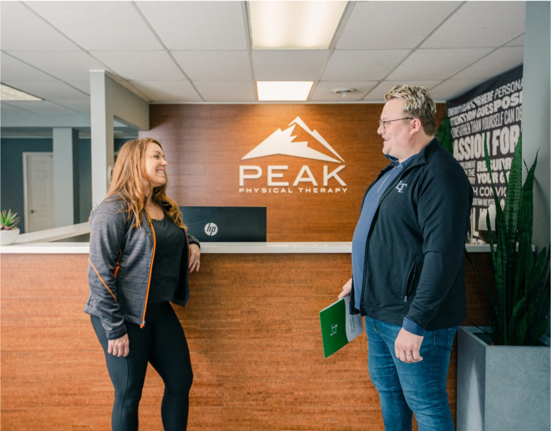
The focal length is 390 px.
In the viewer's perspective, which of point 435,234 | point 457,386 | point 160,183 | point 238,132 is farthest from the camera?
point 238,132

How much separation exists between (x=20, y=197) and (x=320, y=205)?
8.03m

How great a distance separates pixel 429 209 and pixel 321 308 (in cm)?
99

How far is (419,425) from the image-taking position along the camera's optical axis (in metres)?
1.45

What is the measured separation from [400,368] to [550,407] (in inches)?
34.7

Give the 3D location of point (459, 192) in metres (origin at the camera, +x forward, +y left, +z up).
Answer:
(1.28, -0.60, 0.08)

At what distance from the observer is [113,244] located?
1500 millimetres

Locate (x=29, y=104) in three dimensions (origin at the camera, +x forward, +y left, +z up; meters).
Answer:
(6.33, 3.99, 1.80)

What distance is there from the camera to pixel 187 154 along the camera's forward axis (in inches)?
239

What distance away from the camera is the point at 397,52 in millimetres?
3672

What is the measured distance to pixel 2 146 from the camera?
9680 millimetres

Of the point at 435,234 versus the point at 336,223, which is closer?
the point at 435,234

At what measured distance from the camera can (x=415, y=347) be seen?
1281 mm

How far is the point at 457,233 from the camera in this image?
125cm

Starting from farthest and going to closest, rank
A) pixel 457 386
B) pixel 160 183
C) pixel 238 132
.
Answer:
pixel 238 132, pixel 457 386, pixel 160 183

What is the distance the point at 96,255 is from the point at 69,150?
23.2 ft

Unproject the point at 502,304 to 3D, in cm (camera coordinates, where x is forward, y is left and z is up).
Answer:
(183, -107, -42)

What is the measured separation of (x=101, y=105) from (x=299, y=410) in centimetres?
385

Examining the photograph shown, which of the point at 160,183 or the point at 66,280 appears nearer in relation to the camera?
the point at 160,183

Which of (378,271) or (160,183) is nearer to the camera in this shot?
(378,271)

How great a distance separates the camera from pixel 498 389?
1.73 meters

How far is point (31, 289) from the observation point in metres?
2.07

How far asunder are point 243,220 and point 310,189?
12.5ft
